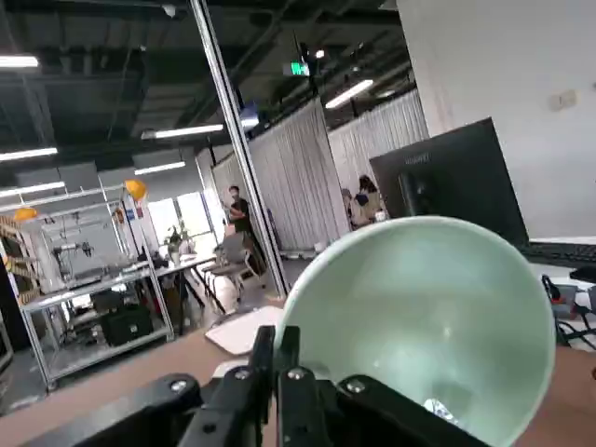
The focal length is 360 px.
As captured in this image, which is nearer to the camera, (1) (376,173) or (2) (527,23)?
(1) (376,173)

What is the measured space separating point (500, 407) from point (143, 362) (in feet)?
3.450

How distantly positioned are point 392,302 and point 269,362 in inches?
3.12

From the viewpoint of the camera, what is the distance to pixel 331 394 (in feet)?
0.353

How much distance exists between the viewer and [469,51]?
9.481 feet

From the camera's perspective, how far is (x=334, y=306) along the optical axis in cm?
17.2

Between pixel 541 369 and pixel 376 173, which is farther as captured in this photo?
pixel 376 173

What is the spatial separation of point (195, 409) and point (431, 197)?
1.043m

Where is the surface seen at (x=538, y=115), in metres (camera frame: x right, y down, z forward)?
(1.758, -0.836, 2.631)

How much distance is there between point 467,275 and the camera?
0.167m

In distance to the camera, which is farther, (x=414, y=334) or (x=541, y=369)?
(x=414, y=334)

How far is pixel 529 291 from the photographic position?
15.3 centimetres

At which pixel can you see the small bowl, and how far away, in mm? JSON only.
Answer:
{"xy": [419, 318], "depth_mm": 180}

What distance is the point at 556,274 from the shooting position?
84.7 centimetres

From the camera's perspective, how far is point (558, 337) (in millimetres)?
589

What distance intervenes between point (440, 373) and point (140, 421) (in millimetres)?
141

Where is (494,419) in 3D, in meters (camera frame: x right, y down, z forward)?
(0.086, 0.085, 0.159)

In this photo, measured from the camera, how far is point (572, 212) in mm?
2628
